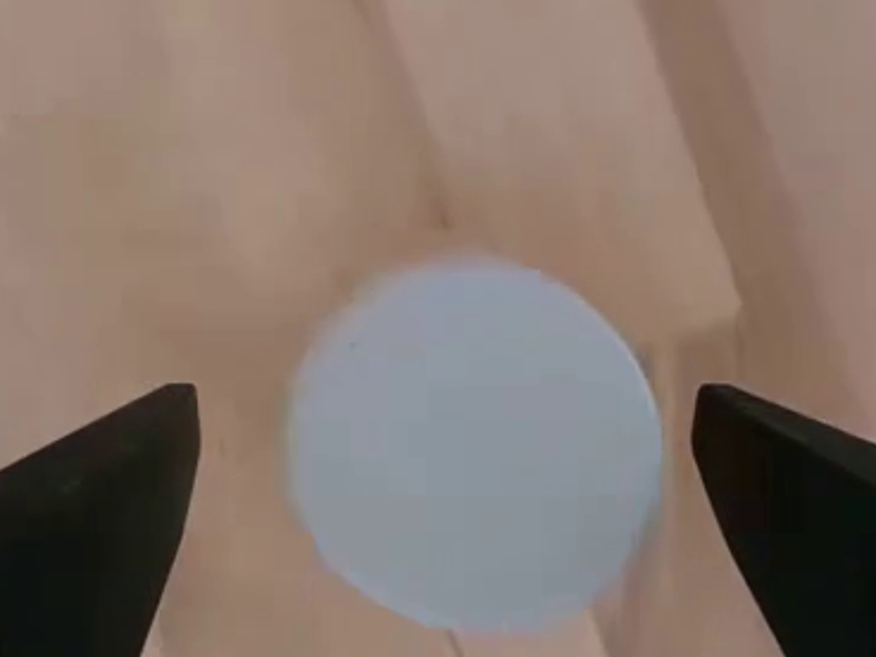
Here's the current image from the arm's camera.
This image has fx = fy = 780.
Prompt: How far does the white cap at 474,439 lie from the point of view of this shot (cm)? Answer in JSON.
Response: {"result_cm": 8.9}

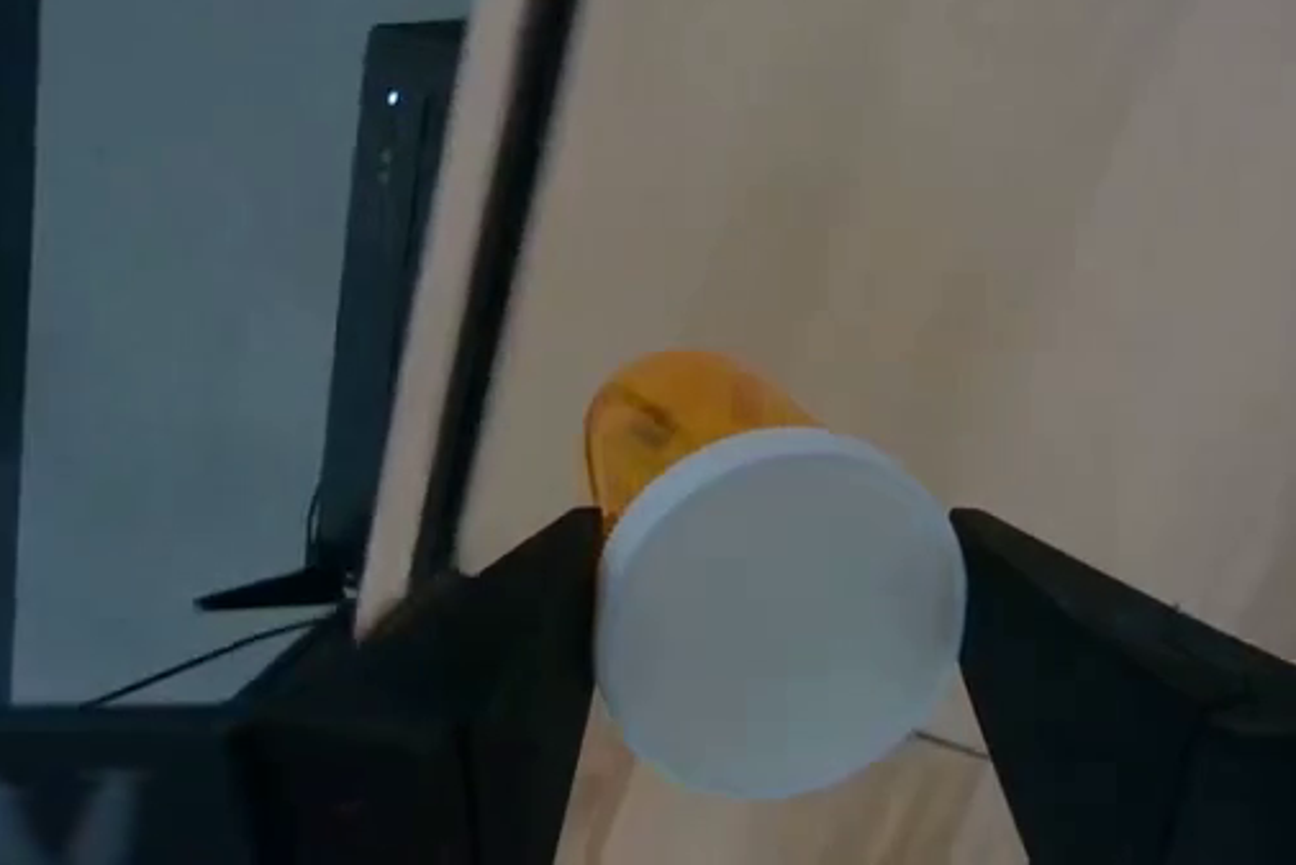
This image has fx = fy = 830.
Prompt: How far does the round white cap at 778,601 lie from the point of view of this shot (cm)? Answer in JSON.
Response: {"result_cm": 9.0}

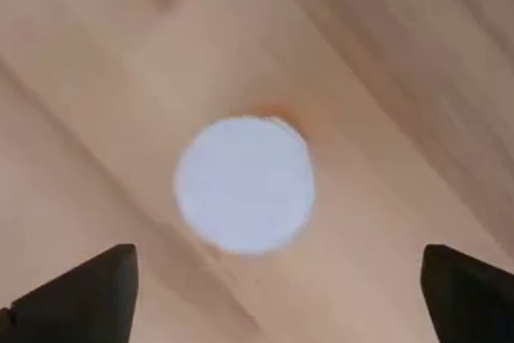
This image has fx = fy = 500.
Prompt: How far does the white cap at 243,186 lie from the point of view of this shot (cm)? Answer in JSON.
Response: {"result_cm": 15.5}

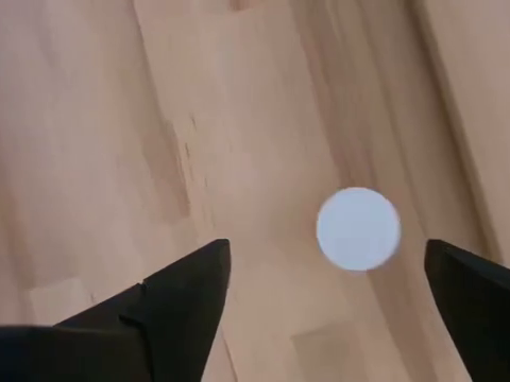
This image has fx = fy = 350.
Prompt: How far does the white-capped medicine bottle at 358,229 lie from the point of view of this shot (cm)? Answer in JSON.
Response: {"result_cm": 18.2}

